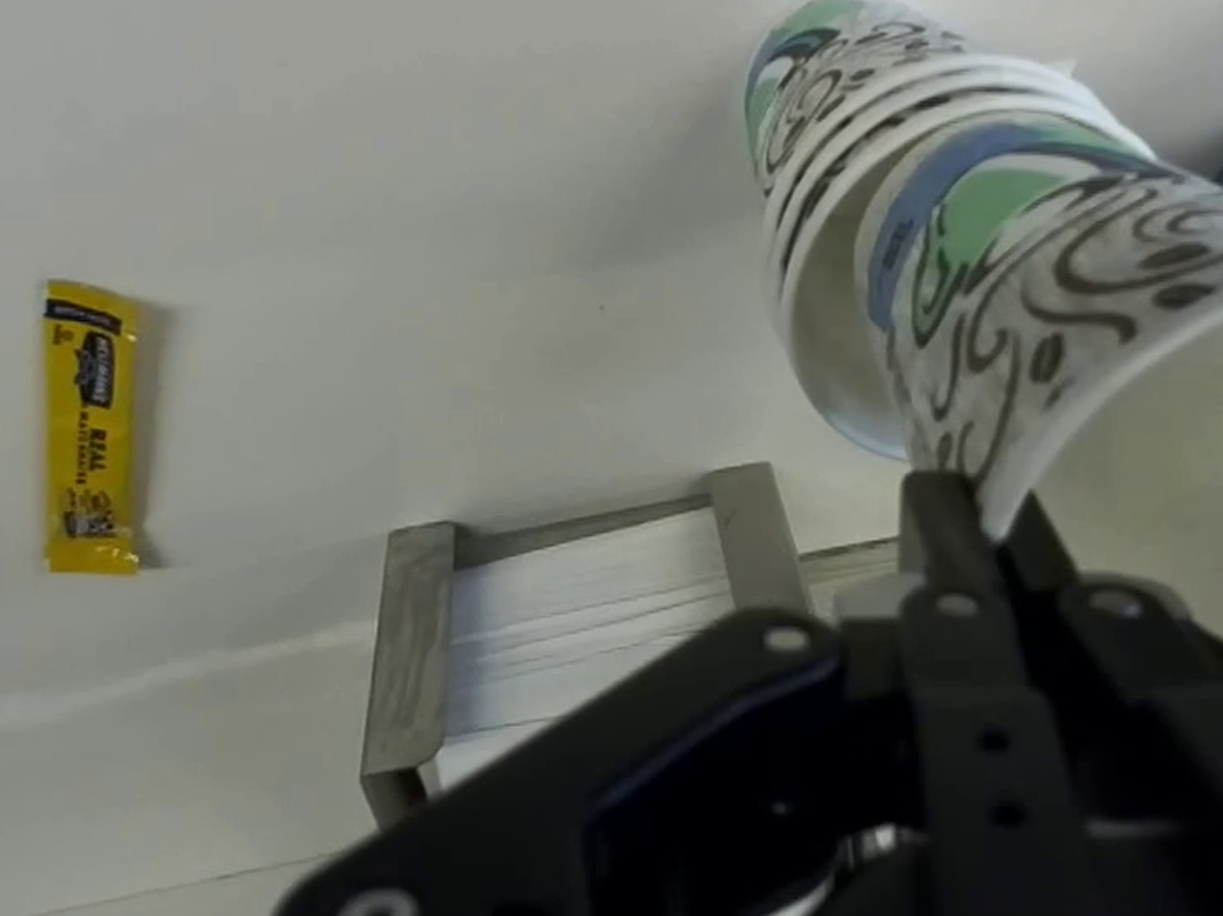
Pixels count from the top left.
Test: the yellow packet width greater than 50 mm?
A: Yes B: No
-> B
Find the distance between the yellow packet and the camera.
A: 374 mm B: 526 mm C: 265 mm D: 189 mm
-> A
